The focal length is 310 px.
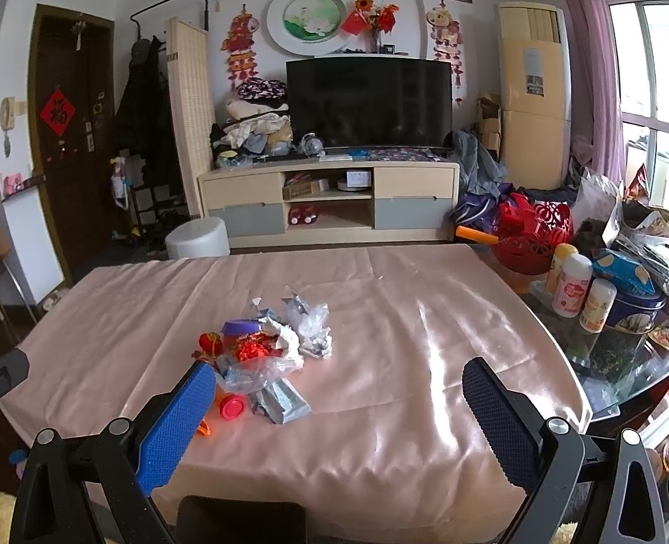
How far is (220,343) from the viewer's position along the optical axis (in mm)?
393

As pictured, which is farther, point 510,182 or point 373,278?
point 510,182

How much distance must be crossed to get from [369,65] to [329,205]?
978mm

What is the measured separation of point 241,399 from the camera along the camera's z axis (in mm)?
306

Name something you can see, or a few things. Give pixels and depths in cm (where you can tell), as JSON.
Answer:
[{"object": "blue tin", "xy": [633, 309]}, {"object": "red cap", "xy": [233, 405], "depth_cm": 29.8}, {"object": "red basket", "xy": [533, 229], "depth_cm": 52.7}, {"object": "silver wrapper", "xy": [283, 401], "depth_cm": 31.3}]

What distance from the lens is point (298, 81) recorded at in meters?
1.65

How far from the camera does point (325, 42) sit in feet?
5.32

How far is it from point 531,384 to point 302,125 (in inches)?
73.33

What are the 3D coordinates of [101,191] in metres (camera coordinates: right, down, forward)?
(-1.906, -0.665, 1.894)

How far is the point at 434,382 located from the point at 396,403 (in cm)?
5.6

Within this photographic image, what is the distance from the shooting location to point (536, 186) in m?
1.53

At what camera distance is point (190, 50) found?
1271 mm

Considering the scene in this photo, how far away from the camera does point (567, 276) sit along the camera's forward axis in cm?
39.6

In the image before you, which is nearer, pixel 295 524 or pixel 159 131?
pixel 295 524

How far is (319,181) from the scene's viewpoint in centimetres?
170.5

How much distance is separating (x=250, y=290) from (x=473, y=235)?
0.45 m

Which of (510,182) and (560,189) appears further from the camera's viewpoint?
(510,182)

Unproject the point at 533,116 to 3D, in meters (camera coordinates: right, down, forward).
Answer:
(1.209, -0.958, 1.395)
